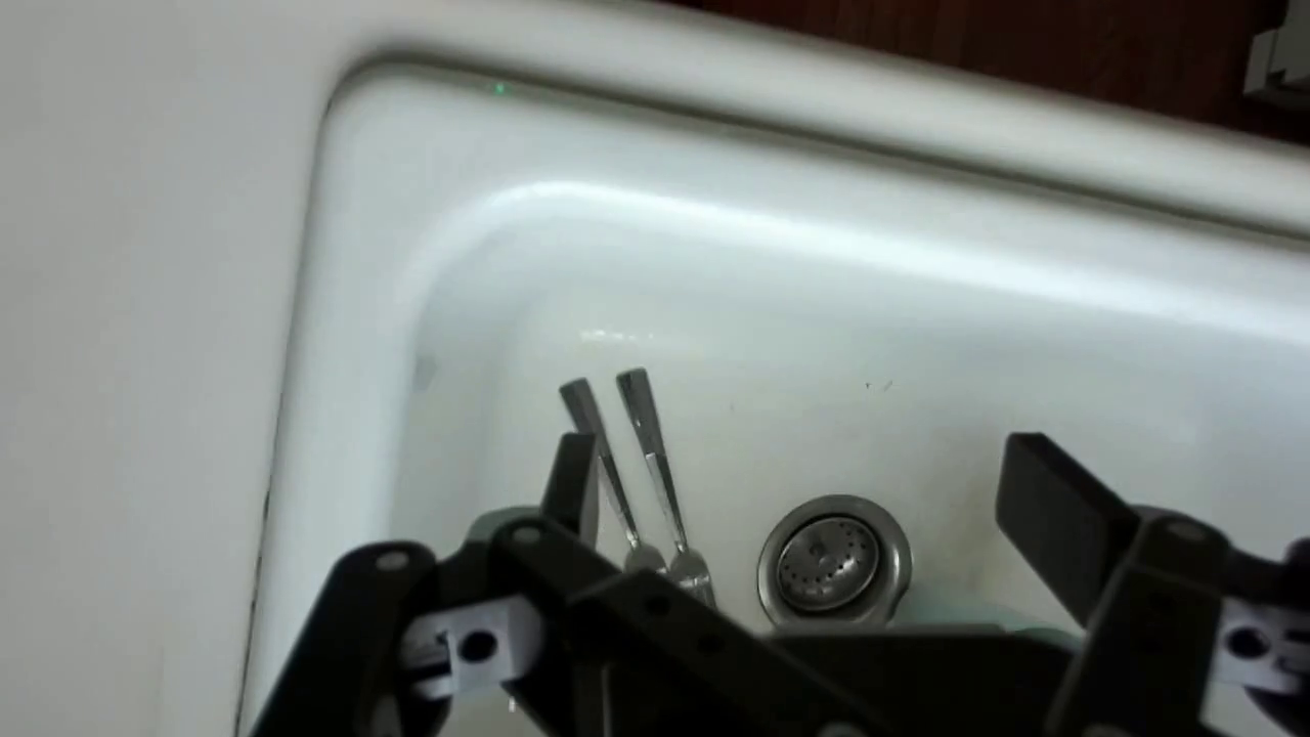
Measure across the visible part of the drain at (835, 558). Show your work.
Actual size ≈ 11.0 cm
Endpoints: (759, 560), (910, 558)
Size in pixels = √((910 - 759)² + (560 - 558)²) = 151 px
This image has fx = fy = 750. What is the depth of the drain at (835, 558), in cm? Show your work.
Distance from the camera = focal length · actual size / size in pixels = 750 · 11.0 / 151 = 54.6 cm
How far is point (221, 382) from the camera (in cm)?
28.7
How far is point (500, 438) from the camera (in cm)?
48.0
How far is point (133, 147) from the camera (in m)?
0.277
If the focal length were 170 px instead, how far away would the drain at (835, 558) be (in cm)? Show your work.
Distance from the camera = focal length · actual size / size in pixels = 170 · 11.0 / 151 = 12.4 cm
